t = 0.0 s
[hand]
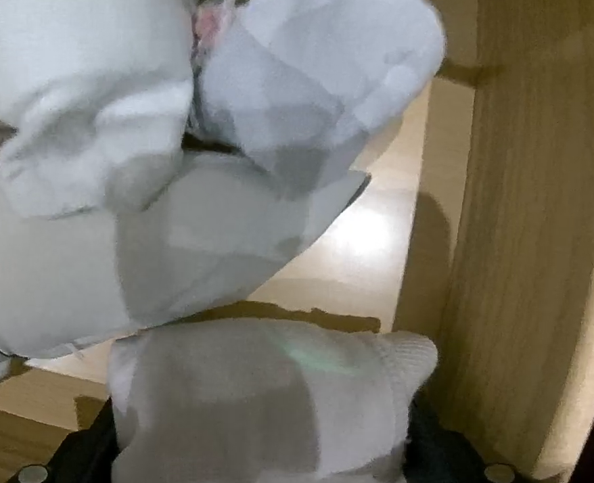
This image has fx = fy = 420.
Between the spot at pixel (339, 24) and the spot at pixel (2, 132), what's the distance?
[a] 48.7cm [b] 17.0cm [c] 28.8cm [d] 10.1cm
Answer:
[d] 10.1cm
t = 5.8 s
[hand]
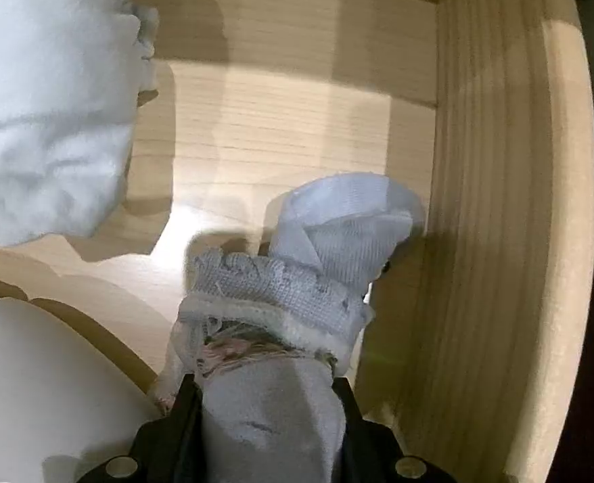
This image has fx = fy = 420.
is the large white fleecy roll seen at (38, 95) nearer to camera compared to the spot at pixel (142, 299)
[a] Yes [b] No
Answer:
[a] Yes
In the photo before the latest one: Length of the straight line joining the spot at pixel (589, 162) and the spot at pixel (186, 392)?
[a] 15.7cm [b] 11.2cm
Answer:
[b] 11.2cm
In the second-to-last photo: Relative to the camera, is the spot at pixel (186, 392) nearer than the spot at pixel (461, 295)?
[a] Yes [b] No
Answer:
[a] Yes
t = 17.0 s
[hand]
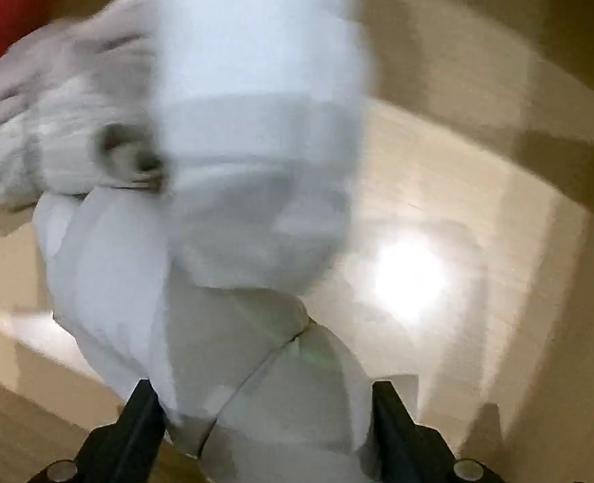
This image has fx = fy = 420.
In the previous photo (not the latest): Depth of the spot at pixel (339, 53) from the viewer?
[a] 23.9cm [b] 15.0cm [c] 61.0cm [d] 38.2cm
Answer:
[b] 15.0cm
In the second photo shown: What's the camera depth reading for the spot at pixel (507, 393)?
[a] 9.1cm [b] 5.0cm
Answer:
[a] 9.1cm
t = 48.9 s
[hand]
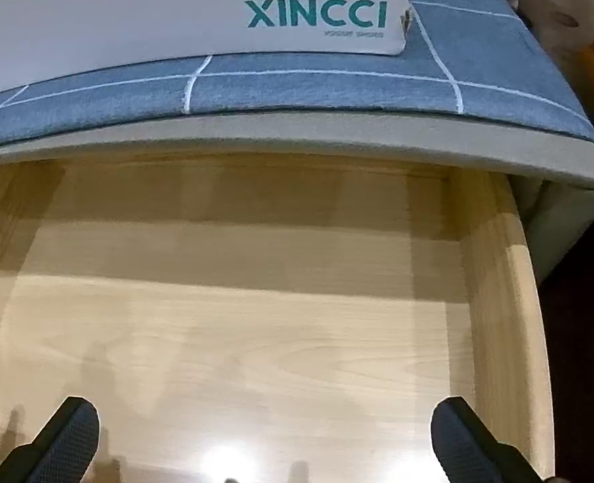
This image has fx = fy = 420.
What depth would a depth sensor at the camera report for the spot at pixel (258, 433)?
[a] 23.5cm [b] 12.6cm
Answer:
[a] 23.5cm
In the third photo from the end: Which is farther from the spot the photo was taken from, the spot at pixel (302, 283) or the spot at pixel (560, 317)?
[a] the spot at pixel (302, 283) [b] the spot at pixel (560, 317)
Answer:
[a] the spot at pixel (302, 283)
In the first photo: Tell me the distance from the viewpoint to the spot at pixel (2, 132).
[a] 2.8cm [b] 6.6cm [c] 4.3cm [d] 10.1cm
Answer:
[d] 10.1cm
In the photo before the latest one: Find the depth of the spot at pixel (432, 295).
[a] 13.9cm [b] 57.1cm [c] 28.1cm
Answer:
[a] 13.9cm
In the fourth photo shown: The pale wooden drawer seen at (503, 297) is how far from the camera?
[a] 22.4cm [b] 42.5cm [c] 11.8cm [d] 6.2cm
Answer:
[a] 22.4cm
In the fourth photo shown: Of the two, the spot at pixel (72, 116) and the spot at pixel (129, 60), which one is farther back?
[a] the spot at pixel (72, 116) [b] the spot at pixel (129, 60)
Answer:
[b] the spot at pixel (129, 60)
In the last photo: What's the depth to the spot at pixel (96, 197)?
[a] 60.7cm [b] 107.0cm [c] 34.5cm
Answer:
[c] 34.5cm
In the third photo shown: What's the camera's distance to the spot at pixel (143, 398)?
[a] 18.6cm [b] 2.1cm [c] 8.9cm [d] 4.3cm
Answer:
[c] 8.9cm
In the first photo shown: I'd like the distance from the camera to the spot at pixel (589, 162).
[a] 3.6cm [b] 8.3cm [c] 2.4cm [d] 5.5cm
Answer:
[b] 8.3cm
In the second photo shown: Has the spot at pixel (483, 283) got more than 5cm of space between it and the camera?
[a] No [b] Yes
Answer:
[b] Yes
